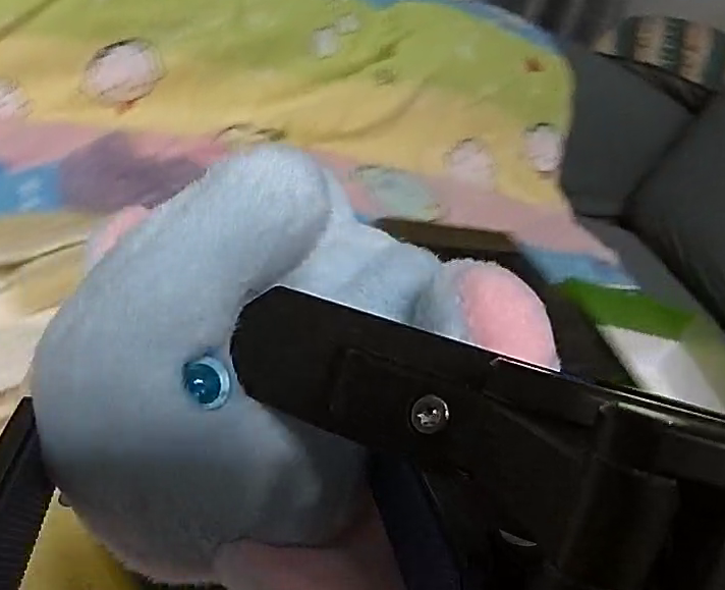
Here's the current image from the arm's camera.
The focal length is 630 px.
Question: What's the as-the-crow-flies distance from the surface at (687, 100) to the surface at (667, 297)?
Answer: ~50.1 centimeters

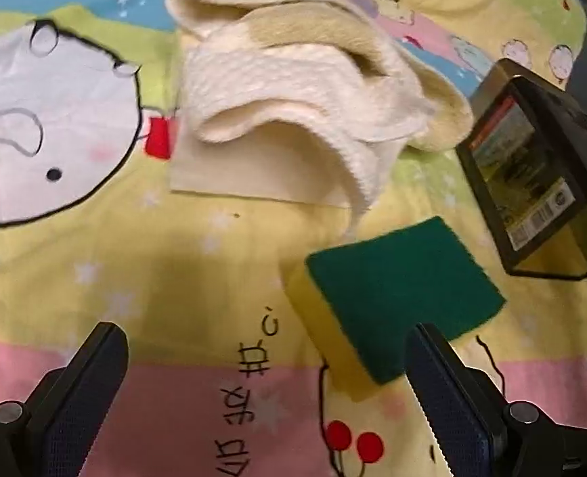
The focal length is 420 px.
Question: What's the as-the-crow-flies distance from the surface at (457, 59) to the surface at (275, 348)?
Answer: ~44.8 centimeters

